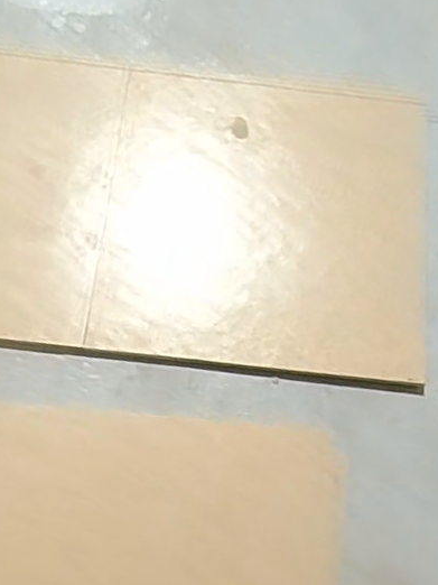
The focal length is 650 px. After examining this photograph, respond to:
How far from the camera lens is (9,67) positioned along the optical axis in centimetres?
64.6

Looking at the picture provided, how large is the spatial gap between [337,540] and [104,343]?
253 mm

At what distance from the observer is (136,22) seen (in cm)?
68.9

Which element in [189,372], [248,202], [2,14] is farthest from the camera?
[2,14]

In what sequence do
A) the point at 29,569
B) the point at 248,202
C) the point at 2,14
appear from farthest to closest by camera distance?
1. the point at 2,14
2. the point at 248,202
3. the point at 29,569

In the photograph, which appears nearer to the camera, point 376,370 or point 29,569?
point 29,569

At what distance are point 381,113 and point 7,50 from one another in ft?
1.23

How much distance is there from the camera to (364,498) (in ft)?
1.72

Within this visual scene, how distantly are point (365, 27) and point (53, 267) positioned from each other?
42.0 centimetres

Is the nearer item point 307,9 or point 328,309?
point 328,309

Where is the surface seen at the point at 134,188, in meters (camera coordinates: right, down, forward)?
(-0.078, -0.096, 0.610)

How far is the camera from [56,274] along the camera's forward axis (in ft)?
1.89

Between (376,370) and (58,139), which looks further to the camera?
(58,139)

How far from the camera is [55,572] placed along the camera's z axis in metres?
0.48

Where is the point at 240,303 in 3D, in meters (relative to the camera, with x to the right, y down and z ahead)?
(0.019, 0.010, 0.576)

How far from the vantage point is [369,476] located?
0.53 m

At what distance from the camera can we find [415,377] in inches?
22.03

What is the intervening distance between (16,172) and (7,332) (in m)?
0.16

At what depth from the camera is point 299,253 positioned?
59.7 centimetres

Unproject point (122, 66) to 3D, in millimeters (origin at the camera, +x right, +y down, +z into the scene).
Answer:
(-96, -225, 663)

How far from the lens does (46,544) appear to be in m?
0.49

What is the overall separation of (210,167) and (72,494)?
323 millimetres

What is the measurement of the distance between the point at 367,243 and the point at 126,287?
0.22m
